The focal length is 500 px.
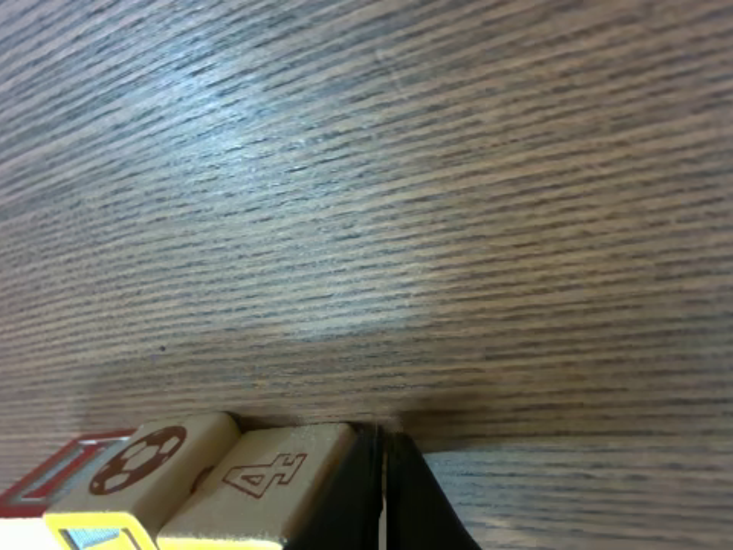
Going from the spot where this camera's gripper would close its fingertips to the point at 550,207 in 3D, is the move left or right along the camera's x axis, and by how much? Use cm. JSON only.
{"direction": "right", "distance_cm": 2.5}

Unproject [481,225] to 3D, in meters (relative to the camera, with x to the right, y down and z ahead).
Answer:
(0.019, -0.008, 0.080)

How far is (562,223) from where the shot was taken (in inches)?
2.95

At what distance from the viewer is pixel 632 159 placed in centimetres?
6.9

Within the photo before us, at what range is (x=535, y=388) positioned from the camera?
8.6 cm

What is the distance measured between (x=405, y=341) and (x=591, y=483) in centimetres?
4.3

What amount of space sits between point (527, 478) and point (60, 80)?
120 mm

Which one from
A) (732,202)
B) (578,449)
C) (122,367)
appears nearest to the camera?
(732,202)

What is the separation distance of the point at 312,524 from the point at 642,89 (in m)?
0.071

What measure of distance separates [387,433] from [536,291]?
0.143ft

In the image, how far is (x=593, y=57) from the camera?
6.6cm

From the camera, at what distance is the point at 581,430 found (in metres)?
0.086

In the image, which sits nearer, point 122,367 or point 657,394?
point 657,394

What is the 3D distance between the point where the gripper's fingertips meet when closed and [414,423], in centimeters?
0.9

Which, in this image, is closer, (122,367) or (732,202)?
(732,202)

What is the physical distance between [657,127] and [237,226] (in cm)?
7.2

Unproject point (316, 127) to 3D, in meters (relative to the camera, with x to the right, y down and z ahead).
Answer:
(-0.008, -0.025, 0.083)

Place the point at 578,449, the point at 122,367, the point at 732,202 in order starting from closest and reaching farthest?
the point at 732,202, the point at 578,449, the point at 122,367

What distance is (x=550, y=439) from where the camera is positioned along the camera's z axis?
89mm

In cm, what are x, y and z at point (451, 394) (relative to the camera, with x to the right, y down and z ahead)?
(1.6, 2.2, 9.2)

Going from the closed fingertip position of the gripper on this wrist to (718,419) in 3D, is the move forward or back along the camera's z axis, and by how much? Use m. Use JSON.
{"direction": "back", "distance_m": 0.018}

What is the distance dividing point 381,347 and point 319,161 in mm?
36

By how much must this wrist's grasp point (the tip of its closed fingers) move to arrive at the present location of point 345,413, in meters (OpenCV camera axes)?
(-0.007, -0.006, 0.009)

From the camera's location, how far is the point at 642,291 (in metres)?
0.074

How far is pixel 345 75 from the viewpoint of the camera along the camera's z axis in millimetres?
79

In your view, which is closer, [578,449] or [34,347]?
[578,449]

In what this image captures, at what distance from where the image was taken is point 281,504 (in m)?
0.083
